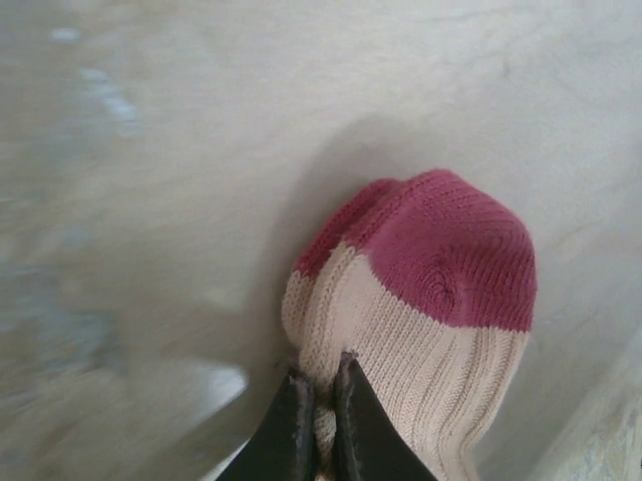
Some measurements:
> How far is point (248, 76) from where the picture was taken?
0.083 m.
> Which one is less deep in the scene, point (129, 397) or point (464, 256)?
Point (129, 397).
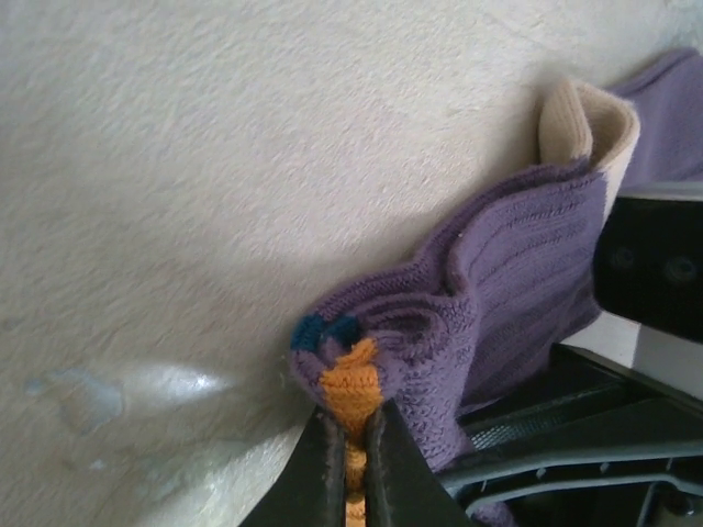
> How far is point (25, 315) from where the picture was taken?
0.061 m.
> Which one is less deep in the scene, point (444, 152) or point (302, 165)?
Point (302, 165).
